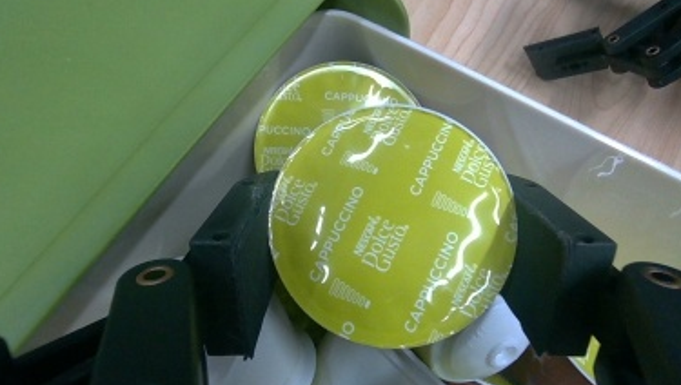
- depth of the spot at pixel (206, 129)
- Approximately 86 mm.
- What's the z-distance of the spot at pixel (596, 126) from the camera?
- Approximately 225 mm.
- Could you estimate how far the spot at pixel (607, 271) is from the camera?
- Approximately 66 mm.
- Is the spot at pixel (542, 82) at a shallower depth than the spot at pixel (358, 220)?
- No.
